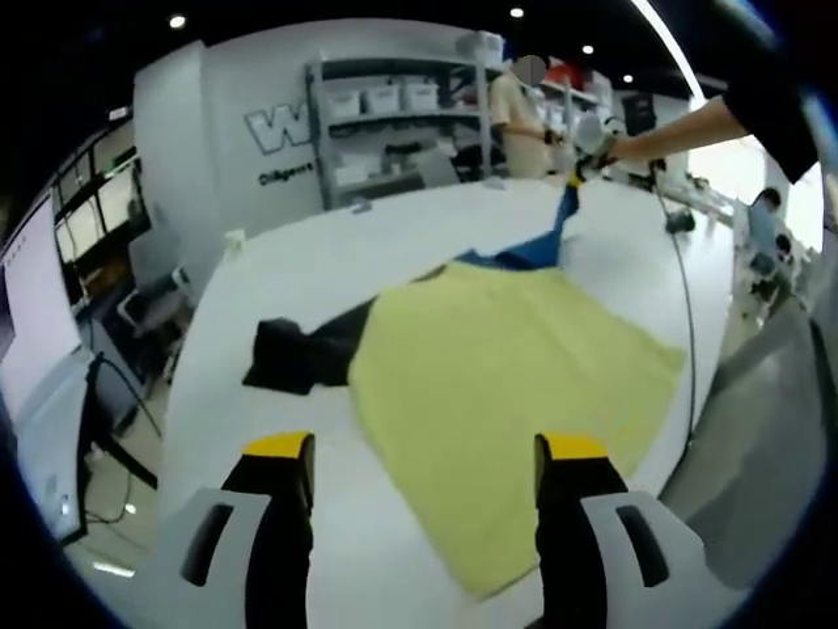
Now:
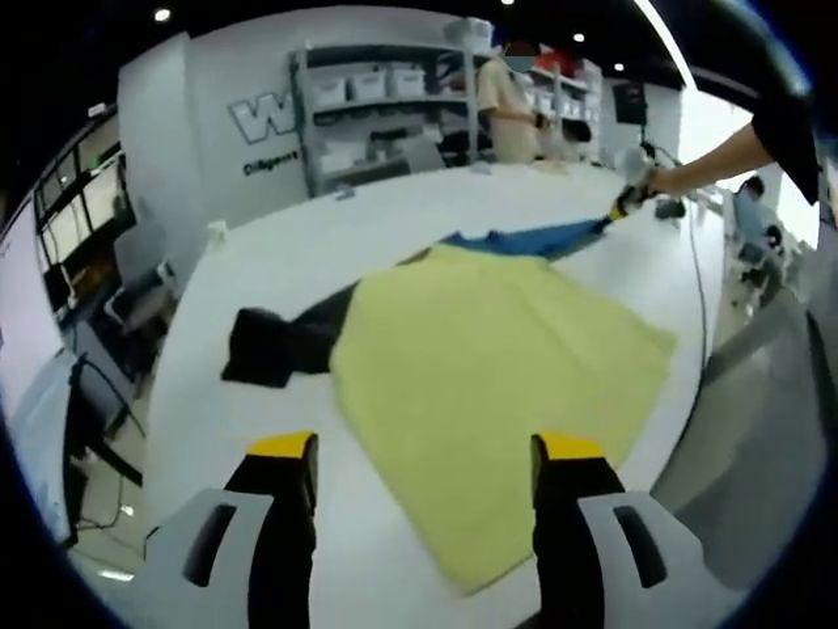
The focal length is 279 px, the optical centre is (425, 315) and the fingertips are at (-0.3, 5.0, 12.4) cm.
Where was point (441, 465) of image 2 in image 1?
[453, 474]
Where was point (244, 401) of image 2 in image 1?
[267, 408]
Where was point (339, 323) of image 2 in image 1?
[357, 337]
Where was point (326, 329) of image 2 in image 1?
[344, 343]
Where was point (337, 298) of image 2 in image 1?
[355, 313]
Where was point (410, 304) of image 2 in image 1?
[426, 320]
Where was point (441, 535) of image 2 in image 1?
[453, 541]
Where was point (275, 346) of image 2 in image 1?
[296, 359]
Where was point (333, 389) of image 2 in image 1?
[351, 401]
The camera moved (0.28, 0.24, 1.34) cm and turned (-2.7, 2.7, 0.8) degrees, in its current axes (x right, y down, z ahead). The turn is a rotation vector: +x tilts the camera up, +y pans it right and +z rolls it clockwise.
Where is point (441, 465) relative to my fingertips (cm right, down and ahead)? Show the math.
In image 1: (453, 474)
Lens distortion: too large to triangulate
Depth ≈ 19.6 cm
Right of the camera ≈ 1.3 cm
Down from the camera ≈ 11.8 cm
From the fingertips = (right, down, depth) - fingertips = (1.3, 11.8, 19.6) - (-0.3, 5.0, 12.4) = (1.6, 6.8, 7.2) cm
Is that point where the fingertips would close? no
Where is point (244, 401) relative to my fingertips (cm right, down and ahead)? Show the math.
In image 1: (267, 408)
Lens distortion: too large to triangulate
Depth ≈ 25.3 cm
Right of the camera ≈ -20.3 cm
Down from the camera ≈ 9.7 cm
From the fingertips = (right, down, depth) - fingertips = (-20.3, 9.7, 25.3) - (-0.3, 5.0, 12.4) = (-20.0, 4.7, 12.9) cm
Is that point where the fingertips would close? no
